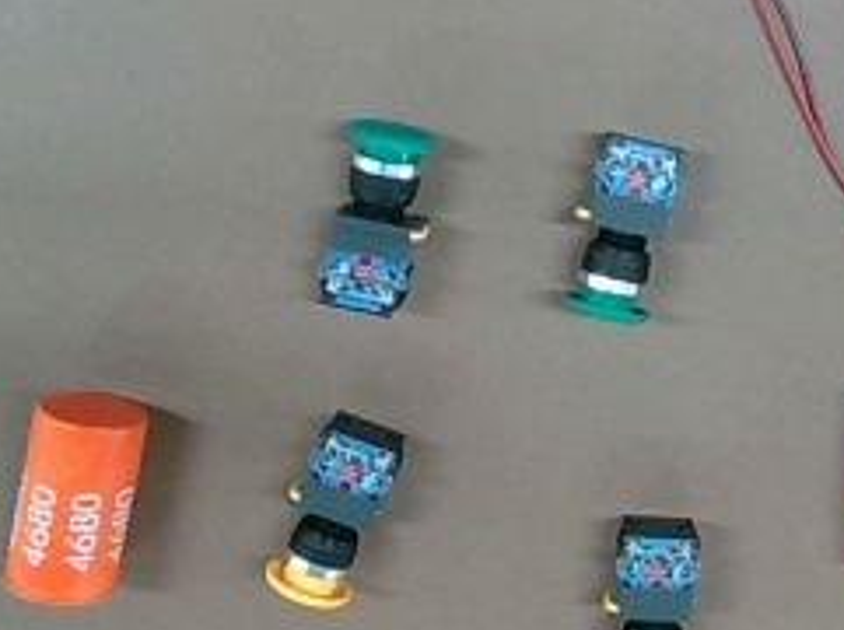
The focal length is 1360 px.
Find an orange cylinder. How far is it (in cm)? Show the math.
Pixel: (82, 446)
Opposite edges: (54, 603), (96, 393)
Apparent span = √((96 − 54)² + (603 − 393)²) = 214 px
Physical span ≈ 8.9 cm
Distance = focal length × physical span ÷ apparent span = 1360 × 8.9 ÷ 214 = 56.6 cm
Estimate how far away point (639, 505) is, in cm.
62.0
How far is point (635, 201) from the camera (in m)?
0.568
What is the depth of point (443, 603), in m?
0.624
